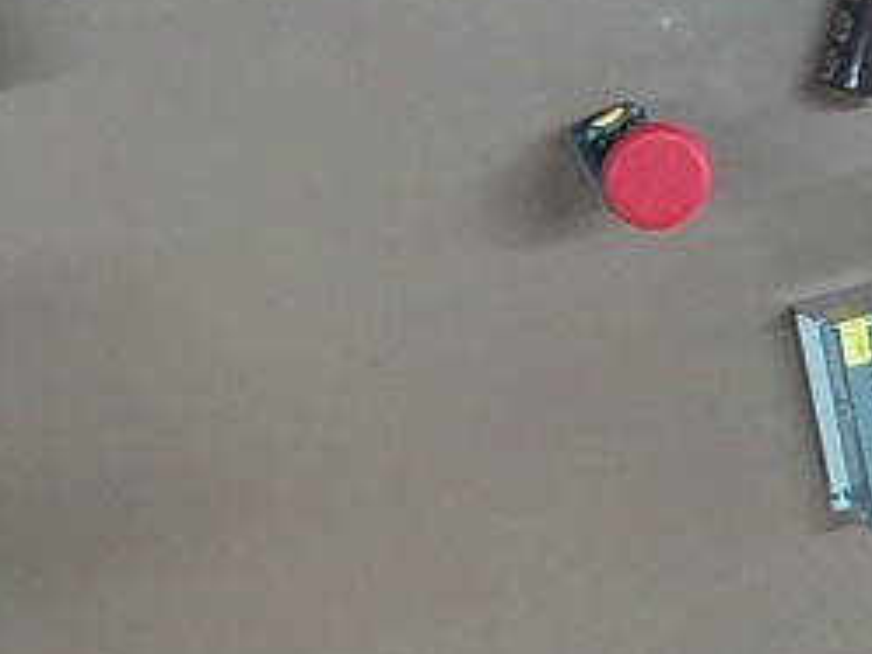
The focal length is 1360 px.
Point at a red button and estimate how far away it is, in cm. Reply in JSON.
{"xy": [660, 166], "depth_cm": 48.8}
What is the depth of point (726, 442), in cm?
58.9
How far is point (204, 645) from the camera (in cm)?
60.9
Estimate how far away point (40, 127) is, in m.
0.560
